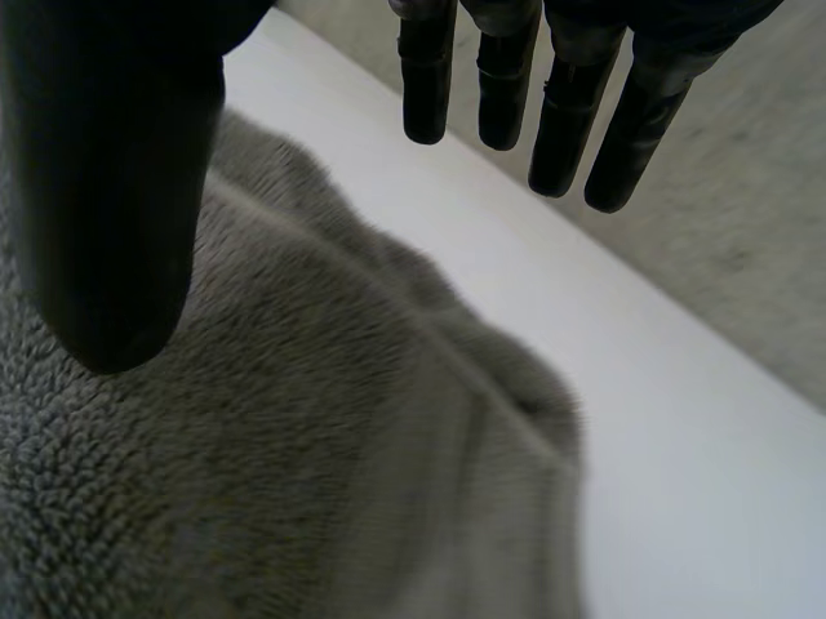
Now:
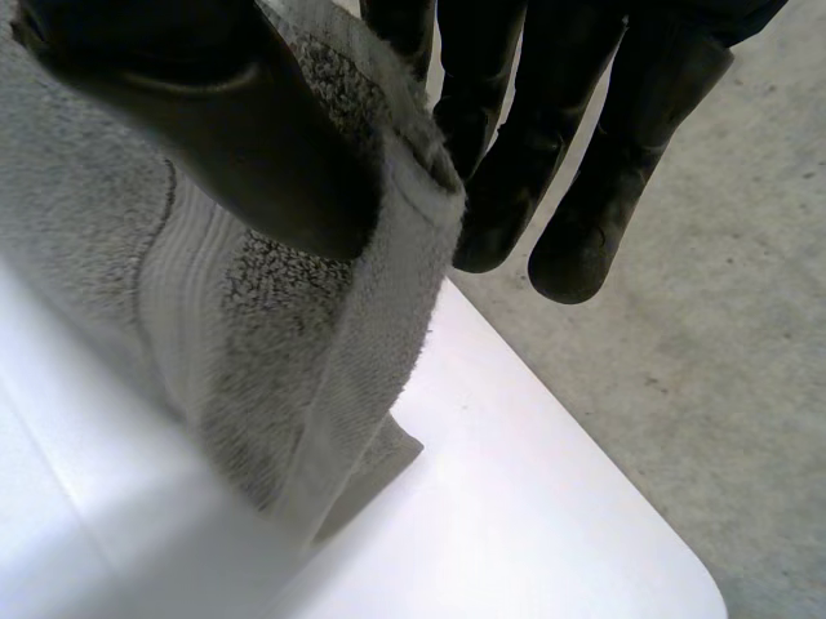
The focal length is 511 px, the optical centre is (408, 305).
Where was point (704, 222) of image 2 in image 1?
out of view
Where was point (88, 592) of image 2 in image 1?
out of view
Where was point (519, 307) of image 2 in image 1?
[739, 293]
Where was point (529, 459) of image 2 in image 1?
out of view
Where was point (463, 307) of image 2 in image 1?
[664, 303]
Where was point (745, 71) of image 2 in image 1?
out of view
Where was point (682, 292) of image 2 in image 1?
out of view
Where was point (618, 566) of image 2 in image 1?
out of view
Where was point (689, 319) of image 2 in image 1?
out of view
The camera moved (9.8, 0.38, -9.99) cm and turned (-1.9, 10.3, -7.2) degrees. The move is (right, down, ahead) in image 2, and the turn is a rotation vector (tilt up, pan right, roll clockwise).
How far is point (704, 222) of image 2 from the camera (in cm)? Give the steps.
In image 1: out of view, so can't triangulate
Estimated depth ≈ 56.4 cm
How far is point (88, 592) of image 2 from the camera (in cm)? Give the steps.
In image 1: out of view, so can't triangulate
Estimated depth ≈ 20.9 cm
